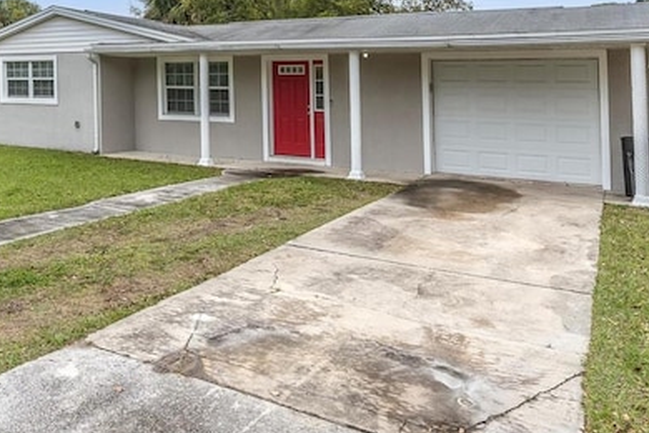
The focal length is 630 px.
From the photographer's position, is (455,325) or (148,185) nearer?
(455,325)

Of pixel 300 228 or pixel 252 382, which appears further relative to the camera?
pixel 300 228

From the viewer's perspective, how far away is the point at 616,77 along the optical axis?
1026 cm

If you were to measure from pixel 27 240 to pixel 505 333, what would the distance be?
5069 mm

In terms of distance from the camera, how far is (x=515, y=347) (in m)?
4.19

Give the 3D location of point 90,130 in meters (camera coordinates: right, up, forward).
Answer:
(-5.51, 2.02, 14.30)

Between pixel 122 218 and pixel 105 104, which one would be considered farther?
pixel 105 104

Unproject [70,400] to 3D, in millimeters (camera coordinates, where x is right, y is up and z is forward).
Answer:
(-1338, -968, 3244)

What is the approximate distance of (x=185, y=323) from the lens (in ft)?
14.3

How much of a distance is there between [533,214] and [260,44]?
18.6 ft

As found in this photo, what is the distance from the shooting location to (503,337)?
171 inches

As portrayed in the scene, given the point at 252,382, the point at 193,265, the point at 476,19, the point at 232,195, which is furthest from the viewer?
the point at 476,19

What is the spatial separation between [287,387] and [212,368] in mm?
487

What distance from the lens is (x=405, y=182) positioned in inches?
433

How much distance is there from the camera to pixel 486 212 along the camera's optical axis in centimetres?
846

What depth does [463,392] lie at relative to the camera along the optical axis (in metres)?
3.55

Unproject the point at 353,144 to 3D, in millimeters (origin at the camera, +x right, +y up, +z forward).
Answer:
(508, 1307, 11313)

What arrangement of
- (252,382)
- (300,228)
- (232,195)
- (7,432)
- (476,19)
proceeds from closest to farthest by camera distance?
(7,432)
(252,382)
(300,228)
(232,195)
(476,19)

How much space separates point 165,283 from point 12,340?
4.84 feet

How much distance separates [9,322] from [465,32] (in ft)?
29.8

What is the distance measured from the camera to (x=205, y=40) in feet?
41.6

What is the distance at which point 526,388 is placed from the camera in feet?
11.9

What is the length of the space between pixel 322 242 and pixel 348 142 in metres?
5.84
